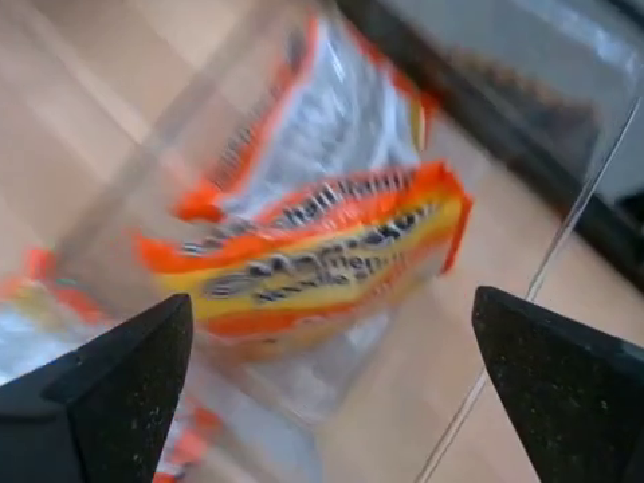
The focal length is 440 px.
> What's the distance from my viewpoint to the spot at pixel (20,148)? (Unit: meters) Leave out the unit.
0.257
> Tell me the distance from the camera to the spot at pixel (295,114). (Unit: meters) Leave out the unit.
0.209
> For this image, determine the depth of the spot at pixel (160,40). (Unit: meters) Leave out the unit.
0.284
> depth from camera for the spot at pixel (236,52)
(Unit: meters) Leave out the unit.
0.290
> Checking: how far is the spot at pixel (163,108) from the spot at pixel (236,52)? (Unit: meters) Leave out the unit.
0.063
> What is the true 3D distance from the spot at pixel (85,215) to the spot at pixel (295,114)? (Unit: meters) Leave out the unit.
0.147
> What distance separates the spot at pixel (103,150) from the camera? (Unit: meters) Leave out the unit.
0.265
